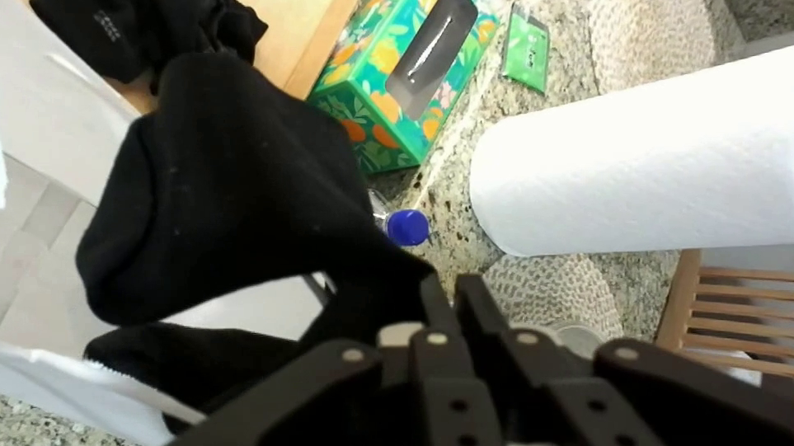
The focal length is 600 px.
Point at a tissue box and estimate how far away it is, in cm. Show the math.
Pixel: (417, 35)
Endpoints: (344, 29), (459, 93)
Apparent span = sqrt((459 - 344)**2 + (93 - 29)**2) = 132 px
Actual span ~ 13.9 cm
Distance = focal length * actual span / apparent span = 600 * 13.9 / 132 = 63.2 cm
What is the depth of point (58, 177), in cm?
48.7
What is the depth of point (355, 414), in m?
0.120
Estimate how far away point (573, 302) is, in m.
0.747
